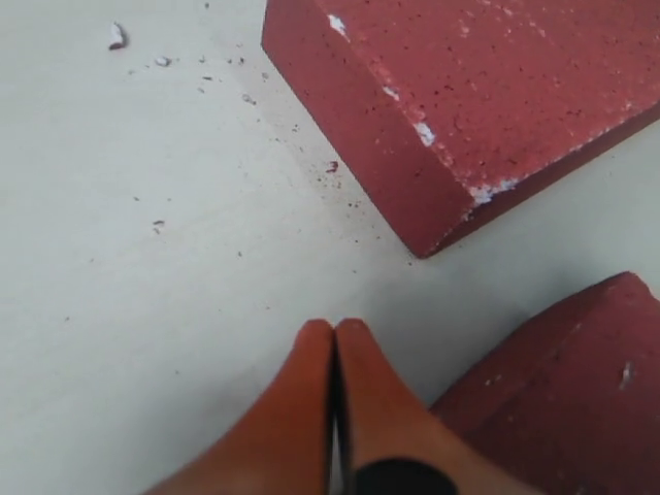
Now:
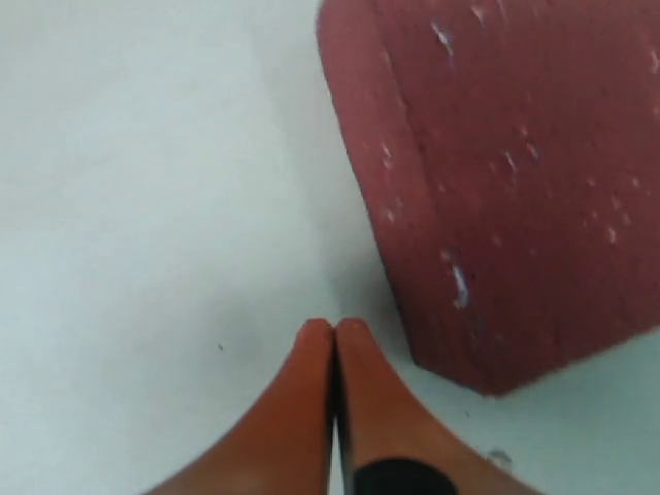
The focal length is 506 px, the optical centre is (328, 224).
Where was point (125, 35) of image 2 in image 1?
out of view
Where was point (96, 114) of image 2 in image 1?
out of view
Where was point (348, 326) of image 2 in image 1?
on the gripper
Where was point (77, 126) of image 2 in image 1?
out of view
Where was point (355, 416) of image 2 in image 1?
on the gripper
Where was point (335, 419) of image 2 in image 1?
on the gripper
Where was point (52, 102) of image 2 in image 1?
out of view
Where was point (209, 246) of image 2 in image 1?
out of view
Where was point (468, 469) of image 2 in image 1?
on the gripper
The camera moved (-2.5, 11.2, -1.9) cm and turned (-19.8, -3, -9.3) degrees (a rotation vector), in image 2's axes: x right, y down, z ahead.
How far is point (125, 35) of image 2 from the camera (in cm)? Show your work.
Match in image 1: out of view, so can't triangulate
Estimated depth ≈ 15.9 cm
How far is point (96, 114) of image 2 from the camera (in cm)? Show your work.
Match in image 1: out of view, so can't triangulate
Estimated depth ≈ 15.6 cm
